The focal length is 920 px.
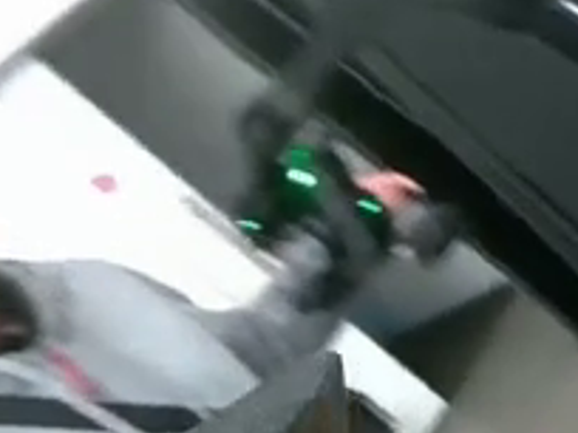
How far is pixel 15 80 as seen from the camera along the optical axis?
347.1 centimetres

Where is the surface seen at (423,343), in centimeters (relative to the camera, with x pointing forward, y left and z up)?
(467.6, -69.5, -65.4)

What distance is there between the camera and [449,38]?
2.370m

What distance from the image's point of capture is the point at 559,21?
2.361 feet

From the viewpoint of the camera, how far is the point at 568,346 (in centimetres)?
325.4

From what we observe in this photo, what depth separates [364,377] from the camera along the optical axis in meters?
3.889

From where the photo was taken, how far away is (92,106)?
363.6 cm

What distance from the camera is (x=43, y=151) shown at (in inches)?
135.32

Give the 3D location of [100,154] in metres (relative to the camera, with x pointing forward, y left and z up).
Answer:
(3.530, 0.653, 0.224)

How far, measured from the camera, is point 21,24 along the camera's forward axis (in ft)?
11.364

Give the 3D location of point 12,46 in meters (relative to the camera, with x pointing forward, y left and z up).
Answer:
(3.440, 0.922, 0.585)

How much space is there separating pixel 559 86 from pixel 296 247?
177.6 centimetres

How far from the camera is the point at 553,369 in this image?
3.212 meters
